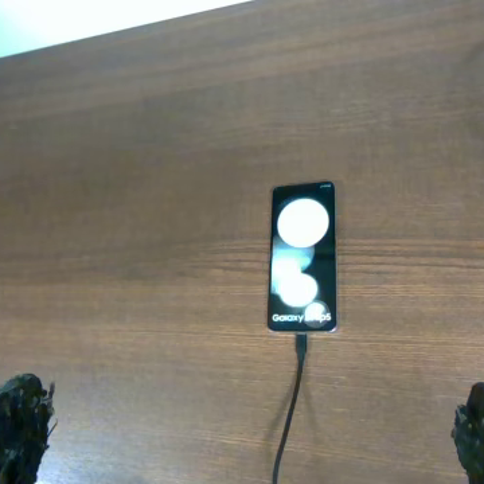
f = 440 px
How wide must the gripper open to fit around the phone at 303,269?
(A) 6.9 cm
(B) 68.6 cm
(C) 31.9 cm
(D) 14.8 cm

A

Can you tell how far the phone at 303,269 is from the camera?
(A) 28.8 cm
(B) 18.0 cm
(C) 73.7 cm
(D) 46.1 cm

D

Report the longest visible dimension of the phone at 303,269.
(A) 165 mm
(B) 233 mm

A

